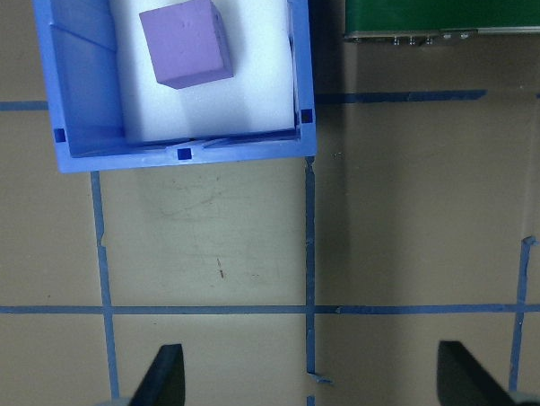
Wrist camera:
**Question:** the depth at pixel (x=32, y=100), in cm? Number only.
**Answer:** 45.7

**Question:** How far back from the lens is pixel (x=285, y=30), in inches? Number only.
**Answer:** 15.5

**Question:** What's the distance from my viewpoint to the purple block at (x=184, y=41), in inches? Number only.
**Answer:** 14.1

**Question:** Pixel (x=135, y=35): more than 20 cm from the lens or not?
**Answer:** Yes

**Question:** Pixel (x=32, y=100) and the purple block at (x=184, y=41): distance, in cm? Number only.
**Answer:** 21.2

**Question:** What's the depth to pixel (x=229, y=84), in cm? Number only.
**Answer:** 40.6

